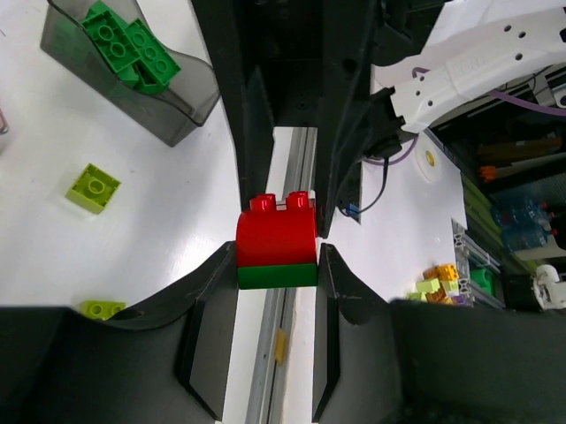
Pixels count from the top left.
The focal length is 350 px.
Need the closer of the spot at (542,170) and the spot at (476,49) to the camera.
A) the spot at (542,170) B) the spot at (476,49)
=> B)
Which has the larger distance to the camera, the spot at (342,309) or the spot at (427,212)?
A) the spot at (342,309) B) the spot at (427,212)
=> B)
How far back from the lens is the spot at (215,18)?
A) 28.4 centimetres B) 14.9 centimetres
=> B)
